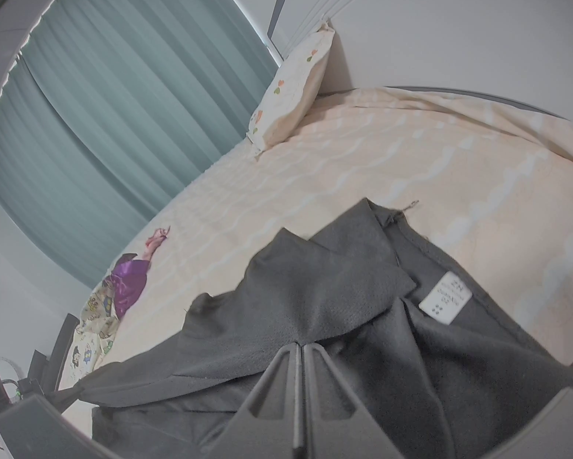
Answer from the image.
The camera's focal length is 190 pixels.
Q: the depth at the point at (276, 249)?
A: Roughly 19.0 cm.
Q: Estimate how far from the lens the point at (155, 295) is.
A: Roughly 33.3 cm.
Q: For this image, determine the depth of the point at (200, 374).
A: Roughly 13.0 cm.
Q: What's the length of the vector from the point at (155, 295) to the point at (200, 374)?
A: Roughly 28.1 cm.
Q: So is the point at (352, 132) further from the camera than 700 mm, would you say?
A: No.
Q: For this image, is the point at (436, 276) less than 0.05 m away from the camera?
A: No.
